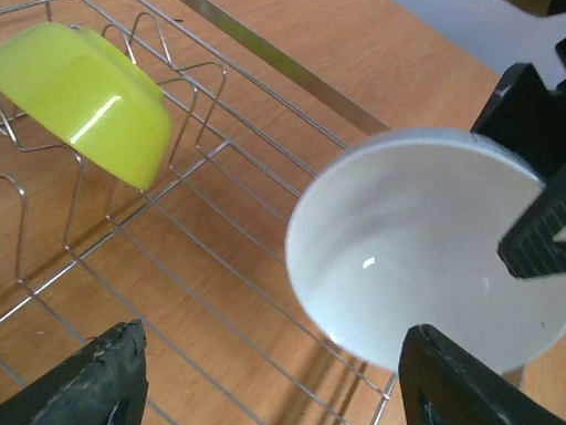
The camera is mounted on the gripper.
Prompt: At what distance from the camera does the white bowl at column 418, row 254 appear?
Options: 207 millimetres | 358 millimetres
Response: 207 millimetres

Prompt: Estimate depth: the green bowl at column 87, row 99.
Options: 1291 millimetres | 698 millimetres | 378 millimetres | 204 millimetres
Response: 204 millimetres

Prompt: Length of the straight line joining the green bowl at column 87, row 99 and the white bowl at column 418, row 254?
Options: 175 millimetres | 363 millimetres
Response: 175 millimetres

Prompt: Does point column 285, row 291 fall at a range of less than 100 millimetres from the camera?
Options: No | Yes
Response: No

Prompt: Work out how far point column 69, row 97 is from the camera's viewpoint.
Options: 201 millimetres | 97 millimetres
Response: 201 millimetres

